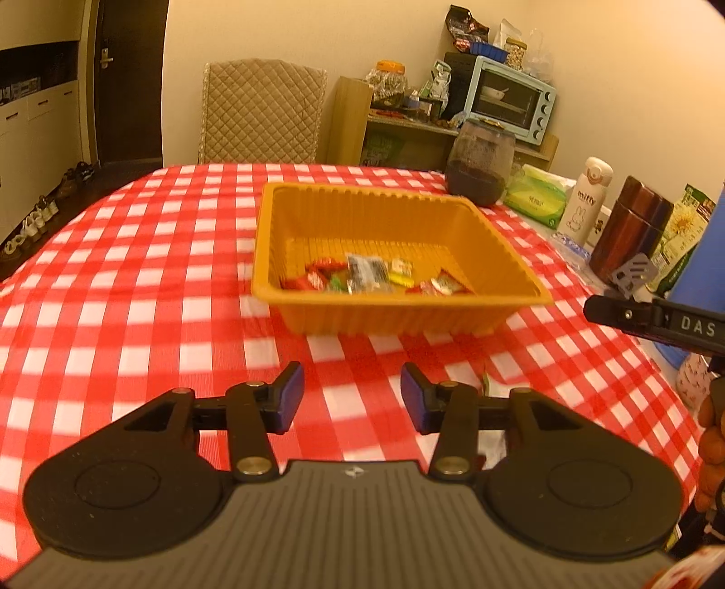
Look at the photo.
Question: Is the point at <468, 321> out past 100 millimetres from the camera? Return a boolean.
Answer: true

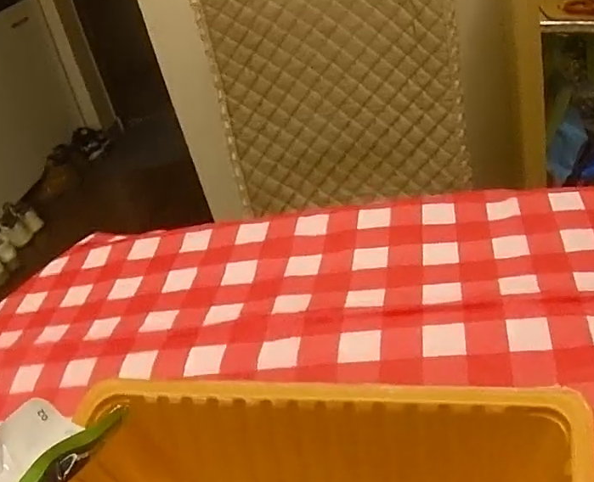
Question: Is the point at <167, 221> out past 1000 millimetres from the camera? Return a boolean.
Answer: true

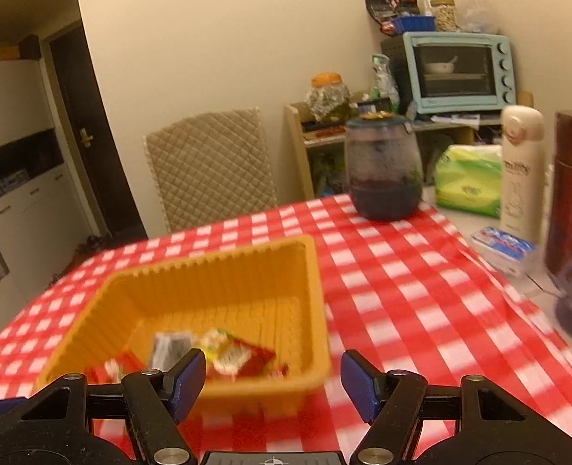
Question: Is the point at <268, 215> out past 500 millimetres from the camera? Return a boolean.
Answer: true

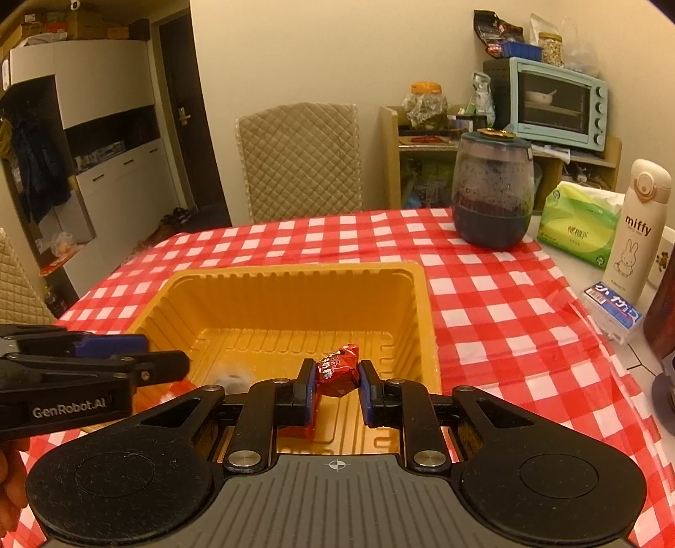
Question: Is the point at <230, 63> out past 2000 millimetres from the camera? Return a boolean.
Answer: false

